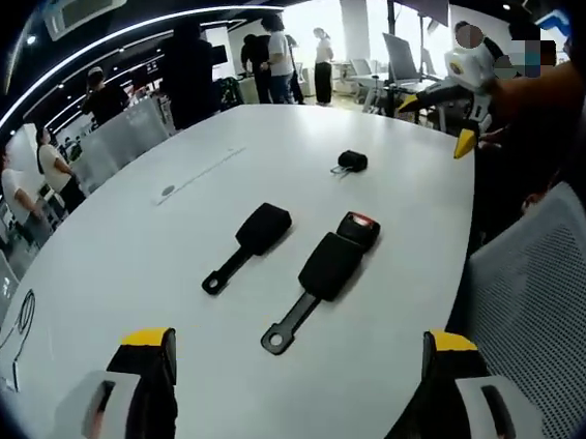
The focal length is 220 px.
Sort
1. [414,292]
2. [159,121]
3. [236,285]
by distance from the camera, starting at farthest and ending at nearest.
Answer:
[159,121]
[236,285]
[414,292]

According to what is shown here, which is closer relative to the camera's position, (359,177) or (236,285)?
(236,285)

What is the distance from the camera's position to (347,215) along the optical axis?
0.974 ft

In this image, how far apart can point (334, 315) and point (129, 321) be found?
29.8cm

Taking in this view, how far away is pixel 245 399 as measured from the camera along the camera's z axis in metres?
0.166

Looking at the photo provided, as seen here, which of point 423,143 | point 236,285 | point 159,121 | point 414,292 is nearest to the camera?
point 414,292

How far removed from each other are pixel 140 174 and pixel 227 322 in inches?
26.06

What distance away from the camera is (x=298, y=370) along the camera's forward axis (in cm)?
18.6

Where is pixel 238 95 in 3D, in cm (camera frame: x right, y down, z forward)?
(-71.9, -163.2, 250.9)

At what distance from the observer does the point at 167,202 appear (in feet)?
1.463

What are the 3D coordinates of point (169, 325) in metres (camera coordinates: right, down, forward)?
(-0.165, 0.139, 0.234)

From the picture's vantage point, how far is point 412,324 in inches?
7.82

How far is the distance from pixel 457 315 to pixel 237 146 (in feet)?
2.105

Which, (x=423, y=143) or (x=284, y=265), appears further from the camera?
(x=423, y=143)

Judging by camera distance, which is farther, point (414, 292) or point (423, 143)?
point (423, 143)

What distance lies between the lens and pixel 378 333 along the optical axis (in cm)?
20.0

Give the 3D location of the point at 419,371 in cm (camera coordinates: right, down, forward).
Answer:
(13.1, 15.6, 15.9)

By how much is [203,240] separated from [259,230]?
0.110 meters

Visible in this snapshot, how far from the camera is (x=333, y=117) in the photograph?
0.703 m

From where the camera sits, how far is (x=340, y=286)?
9.32 inches

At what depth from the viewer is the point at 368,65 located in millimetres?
2520

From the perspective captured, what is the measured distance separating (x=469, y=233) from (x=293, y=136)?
1.656 feet

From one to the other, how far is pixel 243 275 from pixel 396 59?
1024 mm
